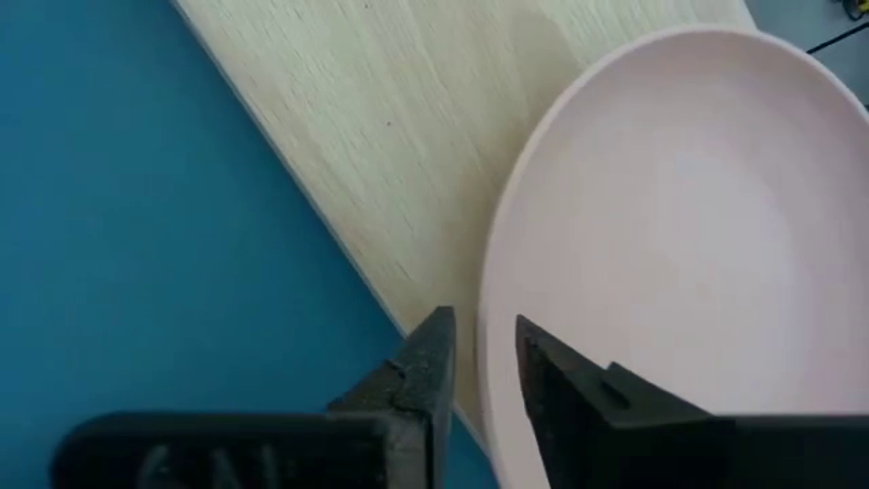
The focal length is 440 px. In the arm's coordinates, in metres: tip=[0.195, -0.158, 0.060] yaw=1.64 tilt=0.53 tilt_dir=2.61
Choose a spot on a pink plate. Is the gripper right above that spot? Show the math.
Pink plate: at (676, 251)
Spot straight below the gripper: (404, 303)
Error right in the image ~ 0.096 m
Error up in the image ~ 0.020 m
Image right, in the arm's axes = (cos(yaw), sin(yaw)) = (cos(1.64), sin(1.64)) = (-0.069, 0.998)
Image up, in the arm's axes = (-sin(yaw), cos(yaw)) = (-0.998, -0.069)
Move = error right * image right + error up * image up = 0.096 * (-0.069, 0.998) + 0.020 * (-0.998, -0.069) = (-0.027, 0.094) m
Goal = tip + move = (0.195, -0.158) + (-0.027, 0.094) = (0.168, -0.064) m
Length of the move = sqrt((-0.027)**2 + 0.094**2) = 0.098 m
Lined up (within 0.02 m)? 0.098 >= 0.02, so no
